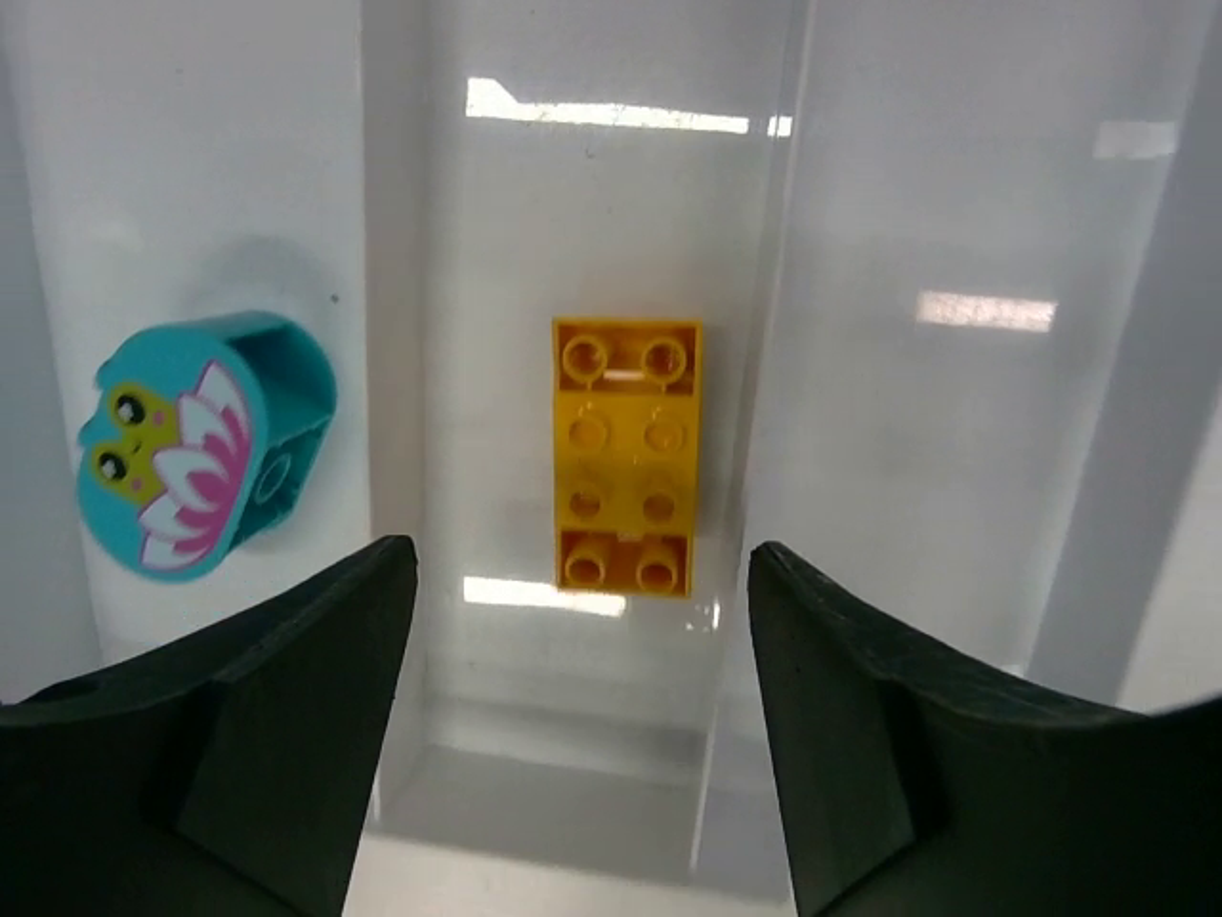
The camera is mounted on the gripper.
Tapping the oblong yellow brick @ <629, 461> on its left side as the camera sees it: will that move the oblong yellow brick @ <629, 461> away from the round cyan frog-print brick @ <193, 446>?

Yes

Someone faces the lens and wants the oblong yellow brick @ <629, 461>. Starting from the round cyan frog-print brick @ <193, 446>, which way should they reach, their left or right?

Left

